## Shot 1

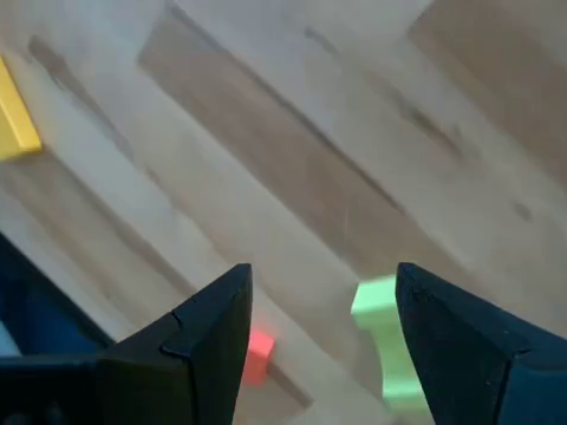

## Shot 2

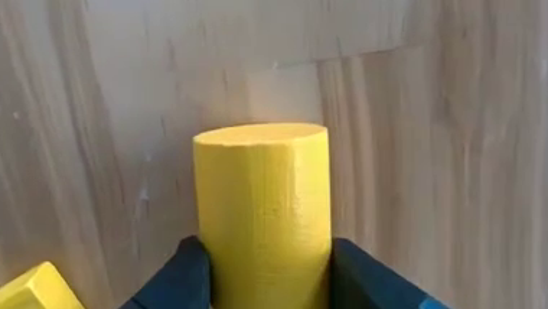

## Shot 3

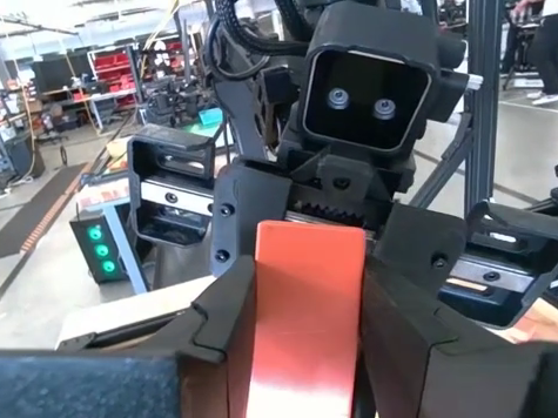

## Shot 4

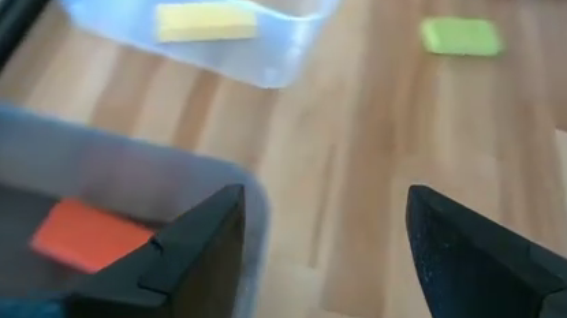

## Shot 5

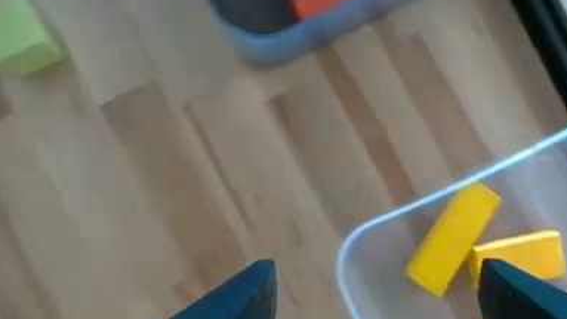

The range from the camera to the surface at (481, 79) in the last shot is 32 centimetres.
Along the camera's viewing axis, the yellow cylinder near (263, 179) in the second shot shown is 9 centimetres out.
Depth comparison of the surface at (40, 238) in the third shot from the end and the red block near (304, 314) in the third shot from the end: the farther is the surface at (40, 238) in the third shot from the end.
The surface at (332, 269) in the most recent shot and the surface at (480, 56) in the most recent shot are 18 centimetres apart.
